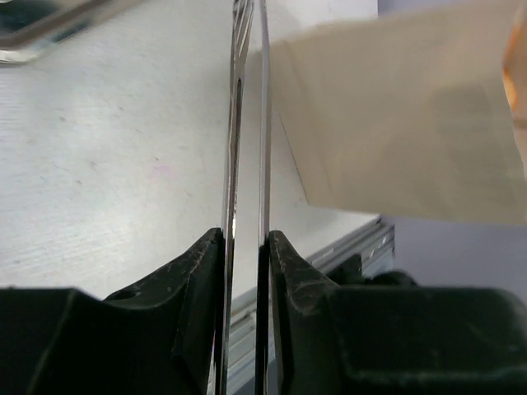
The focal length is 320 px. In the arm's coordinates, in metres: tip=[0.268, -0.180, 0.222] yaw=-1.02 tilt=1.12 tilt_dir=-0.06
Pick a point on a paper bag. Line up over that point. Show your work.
Paper bag: pixel (392, 104)
Spot straight below the gripper: (75, 210)
Error right in the picture ~ 0.213 m
Error up in the picture ~ 0.099 m
Picture right, in the arm's axes = (cos(yaw), sin(yaw)) = (cos(-1.02), sin(-1.02)) = (0.523, -0.852)
Picture up, in the arm's axes = (-sin(yaw), cos(yaw)) = (0.852, 0.523)
Move = error right * picture right + error up * picture up = 0.213 * (0.523, -0.852) + 0.099 * (0.852, 0.523) = (0.196, -0.130) m
Goal = tip + move = (0.268, -0.180) + (0.196, -0.130) = (0.464, -0.310) m
Length of the move = sqrt(0.196**2 + (-0.130)**2) = 0.235 m
Lined up before moving (within 0.02 m)? 0.235 >= 0.02, so no
